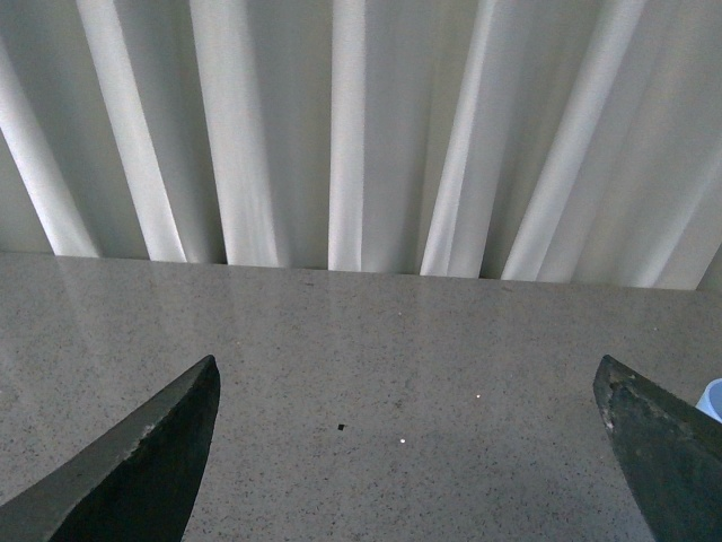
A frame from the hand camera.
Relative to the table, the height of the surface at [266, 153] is 18 cm.
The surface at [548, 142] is 20 cm above the table.
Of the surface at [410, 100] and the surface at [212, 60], the surface at [212, 60] is higher.
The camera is 34 cm above the table.
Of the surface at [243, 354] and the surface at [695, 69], the surface at [243, 354] is lower.
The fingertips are 27 cm off the table.
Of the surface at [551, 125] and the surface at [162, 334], the surface at [551, 125] is higher.
